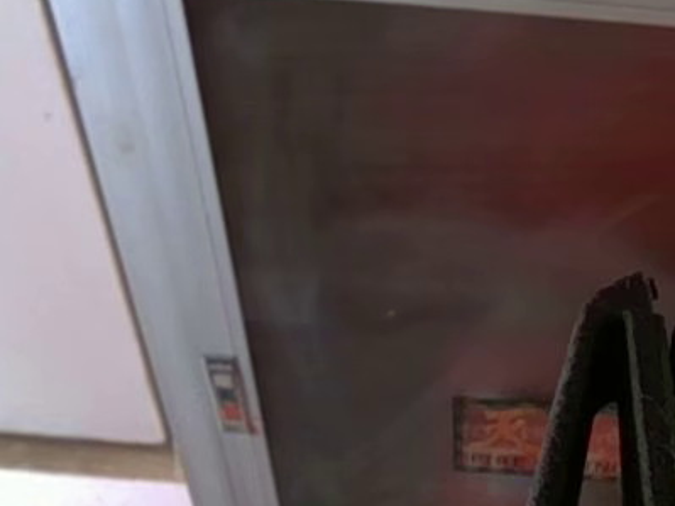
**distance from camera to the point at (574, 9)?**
22.9 inches

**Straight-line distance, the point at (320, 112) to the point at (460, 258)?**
5.2 inches

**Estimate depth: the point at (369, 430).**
33.9 inches

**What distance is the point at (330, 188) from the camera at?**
27.7 inches

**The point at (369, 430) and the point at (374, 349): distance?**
3.7 inches

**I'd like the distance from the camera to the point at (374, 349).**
31.3 inches

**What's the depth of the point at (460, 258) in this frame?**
28.3 inches

